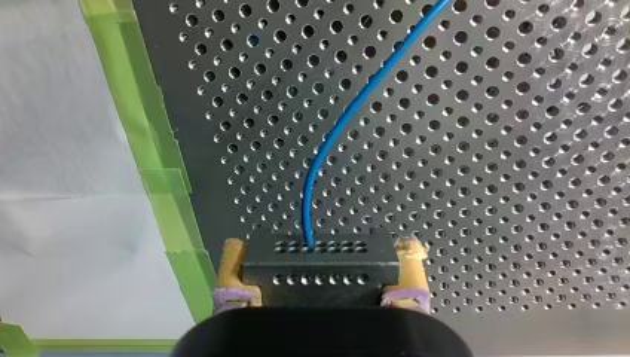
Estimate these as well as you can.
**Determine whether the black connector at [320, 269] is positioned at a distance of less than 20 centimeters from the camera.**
yes

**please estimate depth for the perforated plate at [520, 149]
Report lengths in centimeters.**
33.2

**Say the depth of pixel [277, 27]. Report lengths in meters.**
0.310

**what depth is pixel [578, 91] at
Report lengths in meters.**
0.305

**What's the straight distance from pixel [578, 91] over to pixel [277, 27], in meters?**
0.210

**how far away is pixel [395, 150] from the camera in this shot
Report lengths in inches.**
13.6

